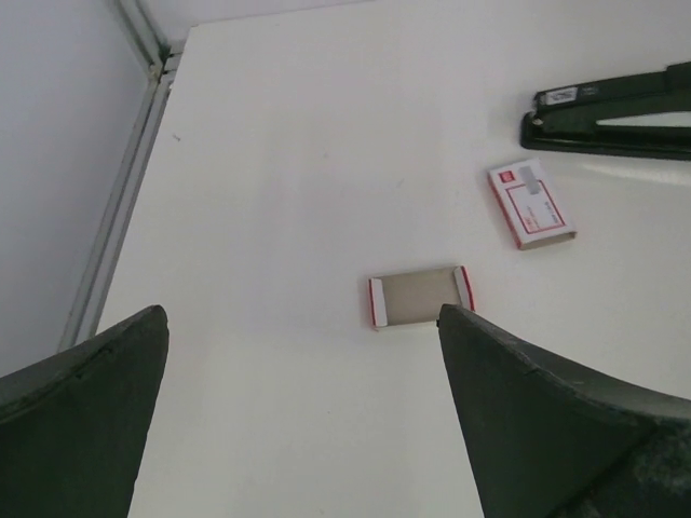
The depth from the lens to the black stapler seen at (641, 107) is 13.5 inches.
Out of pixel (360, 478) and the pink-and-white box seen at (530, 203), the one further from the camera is the pink-and-white box seen at (530, 203).
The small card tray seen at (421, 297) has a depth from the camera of 13.1 inches.
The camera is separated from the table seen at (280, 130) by 17.2 inches.
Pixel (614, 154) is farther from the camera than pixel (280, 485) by 3.5 inches.
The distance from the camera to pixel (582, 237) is 13.5 inches.
